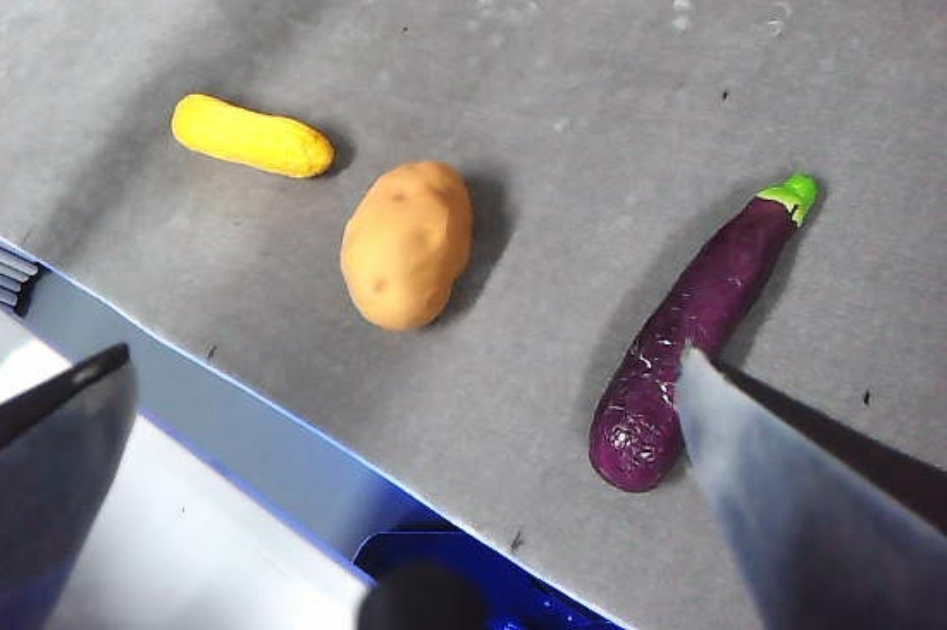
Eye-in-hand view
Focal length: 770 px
Prompt: narrower than 0.051 meters, the potato?
Response: nope

